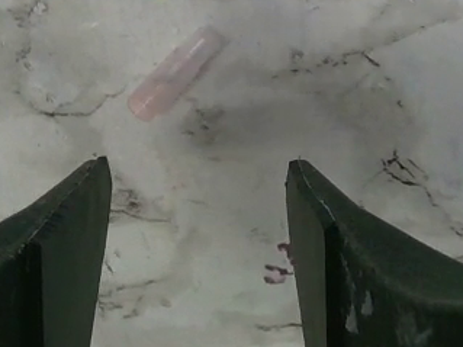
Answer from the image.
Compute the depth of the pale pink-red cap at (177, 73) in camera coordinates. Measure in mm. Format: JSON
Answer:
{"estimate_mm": 173}
